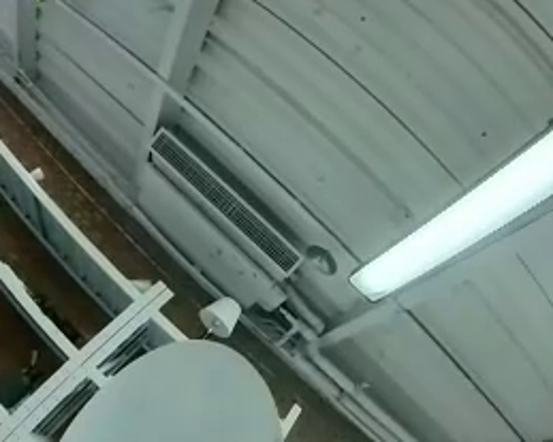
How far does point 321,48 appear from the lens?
1.55 m

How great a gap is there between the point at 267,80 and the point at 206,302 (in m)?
1.60

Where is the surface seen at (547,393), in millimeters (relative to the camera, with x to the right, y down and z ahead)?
(1808, 1042, 1541)

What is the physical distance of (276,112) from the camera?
6.041 ft

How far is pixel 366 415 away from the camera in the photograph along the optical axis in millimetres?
2090

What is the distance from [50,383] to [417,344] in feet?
7.13

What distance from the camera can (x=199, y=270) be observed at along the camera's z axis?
2419 mm

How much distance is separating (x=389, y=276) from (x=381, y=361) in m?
1.19

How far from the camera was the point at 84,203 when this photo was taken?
2.40 metres

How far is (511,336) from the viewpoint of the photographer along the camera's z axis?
5.157 feet

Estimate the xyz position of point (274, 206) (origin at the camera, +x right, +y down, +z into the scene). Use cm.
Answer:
(-1.4, -10.2, 217.6)

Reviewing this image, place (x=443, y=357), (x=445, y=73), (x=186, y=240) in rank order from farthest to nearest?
1. (x=186, y=240)
2. (x=443, y=357)
3. (x=445, y=73)

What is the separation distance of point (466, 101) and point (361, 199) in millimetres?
739

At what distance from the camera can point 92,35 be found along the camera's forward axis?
232.0 centimetres

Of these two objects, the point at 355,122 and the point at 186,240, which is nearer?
the point at 355,122

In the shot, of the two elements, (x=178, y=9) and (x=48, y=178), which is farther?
(x=48, y=178)

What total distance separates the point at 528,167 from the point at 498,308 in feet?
3.24

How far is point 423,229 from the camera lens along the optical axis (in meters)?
1.27

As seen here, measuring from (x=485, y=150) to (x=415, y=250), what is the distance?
0.57 meters

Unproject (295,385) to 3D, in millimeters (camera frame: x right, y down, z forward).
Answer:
(156, 1277, 2287)

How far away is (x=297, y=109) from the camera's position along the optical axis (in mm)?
1766

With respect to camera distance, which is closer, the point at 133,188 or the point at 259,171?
the point at 259,171

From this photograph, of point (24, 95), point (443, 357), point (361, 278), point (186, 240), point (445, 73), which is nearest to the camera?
point (445, 73)
